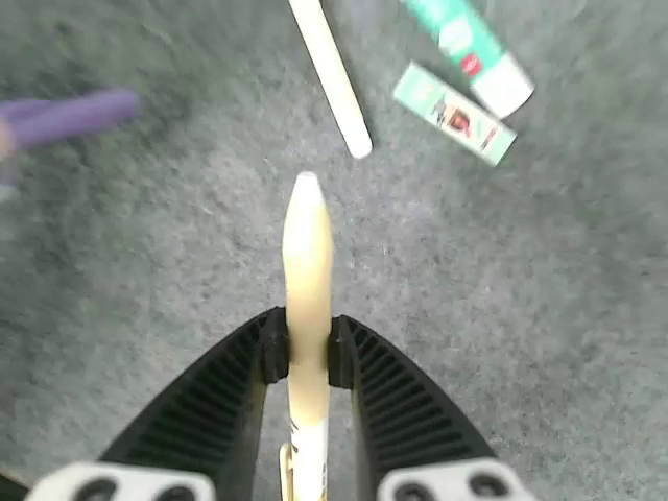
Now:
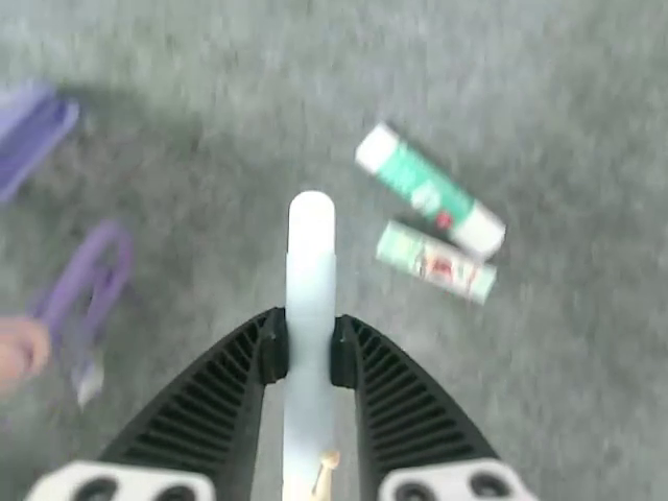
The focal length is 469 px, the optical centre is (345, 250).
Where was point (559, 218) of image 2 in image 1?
[589, 88]
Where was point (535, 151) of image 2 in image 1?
[578, 7]
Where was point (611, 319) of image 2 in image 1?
[618, 206]
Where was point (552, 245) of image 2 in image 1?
[576, 118]
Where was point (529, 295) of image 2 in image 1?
[542, 169]
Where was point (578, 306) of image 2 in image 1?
[589, 187]
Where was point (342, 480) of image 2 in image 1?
hidden
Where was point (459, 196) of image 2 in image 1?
[491, 41]
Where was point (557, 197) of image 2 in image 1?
[591, 64]
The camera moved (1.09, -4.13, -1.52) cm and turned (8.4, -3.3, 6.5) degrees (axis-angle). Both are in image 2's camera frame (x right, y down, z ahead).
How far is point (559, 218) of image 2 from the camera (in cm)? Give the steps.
In image 1: (589, 88)
Lens distortion: small
Corrected for the turn = (589, 88) rotated by (-8.4, 3.3, -6.5) degrees = (597, 131)
Parallax in y = 131 - 218 = -87 px
Pixels from centre = 131 - 250 = -119 px
Depth = (focal length · move down - pixels from centre · move ahead) / parallax = (469 · (-4.13) - (-119) · (-1.52)) / (-87) = (-1936.97 - 180.88) / (-87) = -2117.85 / (-87) = 24.3 cm
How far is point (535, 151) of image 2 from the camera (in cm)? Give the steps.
In image 1: (578, 7)
Lens distortion: small
Corrected for the turn = (578, 7) rotated by (-8.4, 3.3, -6.5) degrees = (571, 58)
Parallax in y = 58 - 151 = -93 px
Pixels from centre = 58 - 250 = -192 px
Depth = (focal length · move down - pixels from centre · move ahead) / parallax = (469 · (-4.13) - (-192) · (-1.52)) / (-93) = (-1936.97 - 291.84) / (-93) = -2228.81 / (-93) = 24.0 cm
